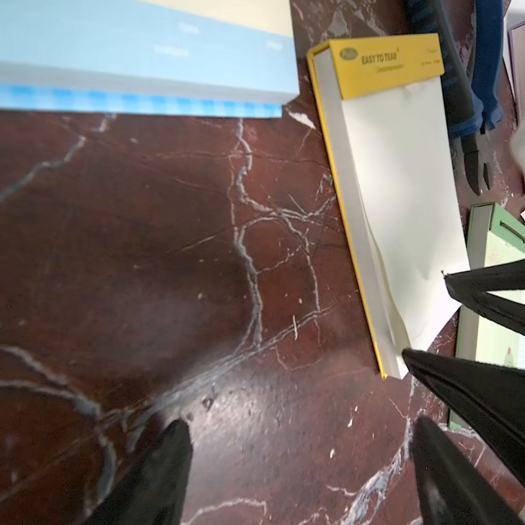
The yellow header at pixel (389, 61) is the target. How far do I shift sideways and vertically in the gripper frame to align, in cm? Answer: 4.0 centimeters right; 8.7 centimeters up
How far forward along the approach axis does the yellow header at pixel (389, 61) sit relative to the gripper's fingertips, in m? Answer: about 0.106 meters
